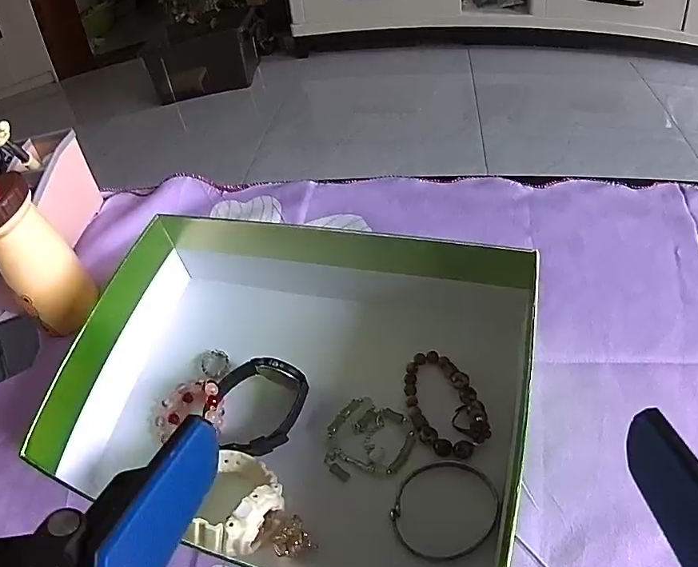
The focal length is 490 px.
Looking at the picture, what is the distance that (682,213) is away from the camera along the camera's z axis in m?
0.371

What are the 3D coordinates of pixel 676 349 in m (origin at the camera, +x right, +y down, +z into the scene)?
(0.229, 0.048, 0.290)

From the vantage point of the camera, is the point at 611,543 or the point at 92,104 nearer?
the point at 611,543

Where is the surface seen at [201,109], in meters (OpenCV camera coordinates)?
(-0.523, -0.588, 1.569)

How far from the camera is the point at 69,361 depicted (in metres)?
0.278

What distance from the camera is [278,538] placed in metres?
0.250

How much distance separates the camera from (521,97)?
1338 millimetres

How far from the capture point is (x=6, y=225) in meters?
0.308

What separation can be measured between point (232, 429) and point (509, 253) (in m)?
0.208

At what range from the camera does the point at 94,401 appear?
302 mm

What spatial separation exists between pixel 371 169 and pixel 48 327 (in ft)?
3.064

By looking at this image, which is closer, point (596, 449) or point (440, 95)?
point (596, 449)

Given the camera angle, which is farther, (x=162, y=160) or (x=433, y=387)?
(x=162, y=160)

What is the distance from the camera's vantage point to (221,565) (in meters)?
0.253

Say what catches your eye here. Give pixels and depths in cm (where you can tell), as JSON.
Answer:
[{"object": "green box", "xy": [517, 397]}, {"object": "purple cloth", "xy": [657, 269], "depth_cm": 33.8}, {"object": "thin bangle", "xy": [447, 510]}]

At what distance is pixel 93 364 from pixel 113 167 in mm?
1355

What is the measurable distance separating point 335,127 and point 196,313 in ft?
3.526

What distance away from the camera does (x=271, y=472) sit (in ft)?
0.876
